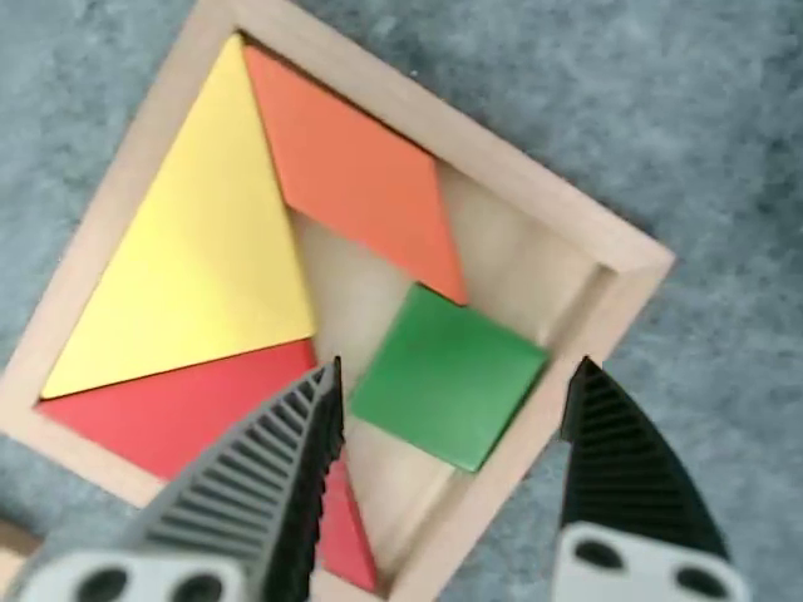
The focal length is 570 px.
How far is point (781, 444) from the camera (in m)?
0.148
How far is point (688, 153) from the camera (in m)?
0.136
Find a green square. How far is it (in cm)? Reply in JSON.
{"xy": [446, 378], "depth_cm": 13.5}
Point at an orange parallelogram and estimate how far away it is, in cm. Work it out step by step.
Position in the image: (358, 176)
Opposite edges: (326, 225), (384, 127)
Size in pixels = √((384 − 326)² + (225 − 127)²) = 114 px
Physical size ≈ 2.5 cm
Distance from the camera = focal length × physical size / size in pixels = 570 × 2.5 / 114 = 12.5 cm
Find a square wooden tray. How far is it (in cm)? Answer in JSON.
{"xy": [627, 269], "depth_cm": 13.2}
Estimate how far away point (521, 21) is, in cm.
13.1
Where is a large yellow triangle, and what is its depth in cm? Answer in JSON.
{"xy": [190, 277], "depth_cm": 13.2}
